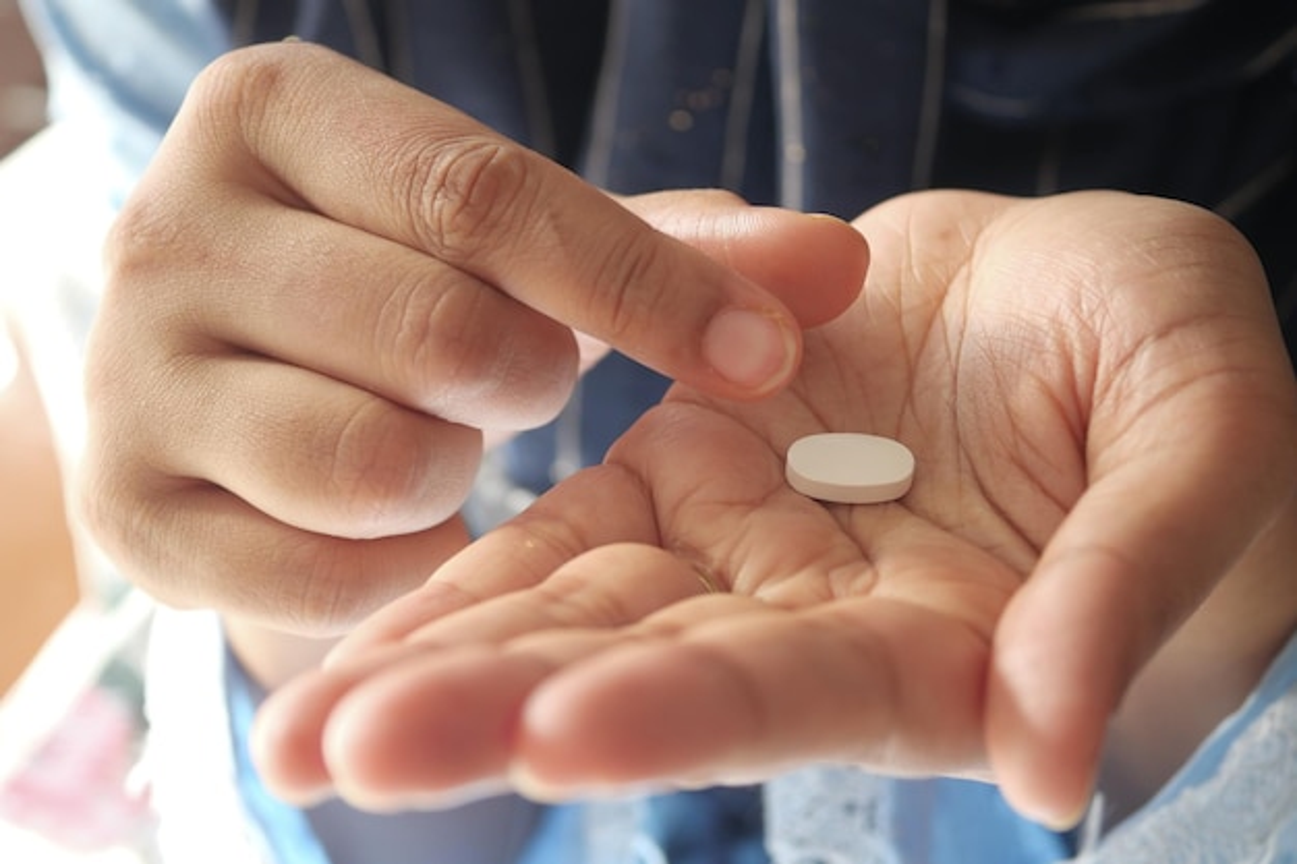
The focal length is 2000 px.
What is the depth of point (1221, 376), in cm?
23.7
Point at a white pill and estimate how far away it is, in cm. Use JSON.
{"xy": [850, 467], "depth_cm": 25.7}
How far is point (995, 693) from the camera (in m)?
0.205
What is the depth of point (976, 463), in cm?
26.2
